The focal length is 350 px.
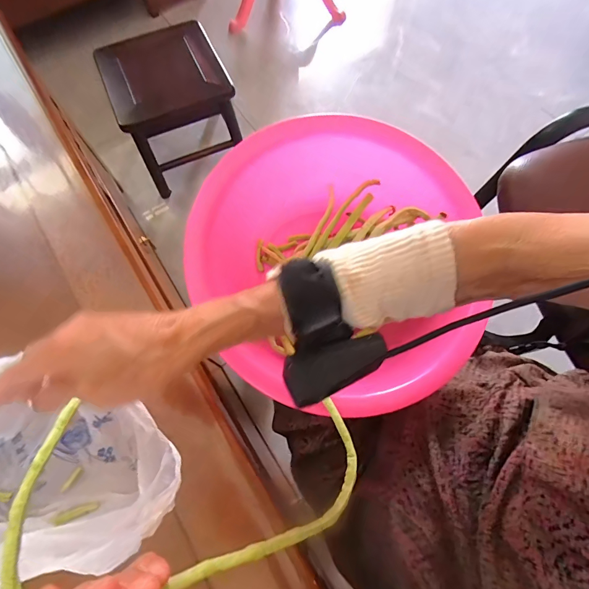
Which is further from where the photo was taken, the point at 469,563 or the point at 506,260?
the point at 469,563

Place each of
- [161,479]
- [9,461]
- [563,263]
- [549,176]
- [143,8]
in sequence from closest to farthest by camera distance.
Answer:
1. [563,263]
2. [161,479]
3. [9,461]
4. [549,176]
5. [143,8]

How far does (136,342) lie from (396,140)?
342 mm

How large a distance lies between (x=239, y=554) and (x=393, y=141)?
1.320 ft

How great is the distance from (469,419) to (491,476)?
57 millimetres

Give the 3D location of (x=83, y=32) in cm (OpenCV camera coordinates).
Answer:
(-83.0, -103.2, 138.2)

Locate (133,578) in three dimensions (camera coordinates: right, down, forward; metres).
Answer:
(-0.083, 0.145, 0.180)

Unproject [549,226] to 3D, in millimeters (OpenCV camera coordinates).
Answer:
(159, -43, 219)

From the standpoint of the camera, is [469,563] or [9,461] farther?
[9,461]

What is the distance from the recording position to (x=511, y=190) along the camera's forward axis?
0.567 metres

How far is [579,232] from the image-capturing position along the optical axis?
8.06 inches

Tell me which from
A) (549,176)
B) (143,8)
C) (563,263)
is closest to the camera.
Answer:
(563,263)

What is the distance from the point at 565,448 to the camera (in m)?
0.250

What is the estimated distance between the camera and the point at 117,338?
0.210 metres

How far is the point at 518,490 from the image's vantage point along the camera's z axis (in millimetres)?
274

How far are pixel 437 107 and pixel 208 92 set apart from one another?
76.2 centimetres

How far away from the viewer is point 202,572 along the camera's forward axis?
20.4 centimetres

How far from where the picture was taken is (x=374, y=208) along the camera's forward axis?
44.5 centimetres

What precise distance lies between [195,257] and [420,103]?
3.616 ft

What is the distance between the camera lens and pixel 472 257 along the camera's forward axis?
22.6 cm

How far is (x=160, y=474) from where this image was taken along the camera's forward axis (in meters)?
0.306

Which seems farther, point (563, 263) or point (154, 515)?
point (154, 515)

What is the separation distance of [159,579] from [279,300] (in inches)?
6.34
